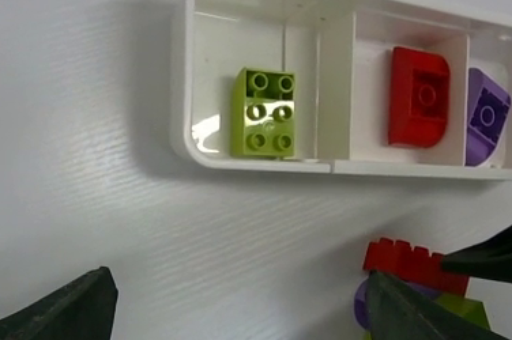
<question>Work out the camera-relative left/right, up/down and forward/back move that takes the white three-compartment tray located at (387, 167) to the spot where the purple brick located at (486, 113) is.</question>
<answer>right: 87 mm, up: 44 mm, forward: 79 mm</answer>
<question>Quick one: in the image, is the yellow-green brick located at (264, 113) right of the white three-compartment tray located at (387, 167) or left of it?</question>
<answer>left</answer>
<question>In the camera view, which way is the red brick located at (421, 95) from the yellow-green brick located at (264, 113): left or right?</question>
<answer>right</answer>
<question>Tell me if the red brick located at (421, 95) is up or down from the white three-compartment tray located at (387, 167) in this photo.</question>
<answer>up</answer>
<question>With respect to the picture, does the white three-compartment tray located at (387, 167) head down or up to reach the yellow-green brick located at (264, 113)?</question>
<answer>up</answer>
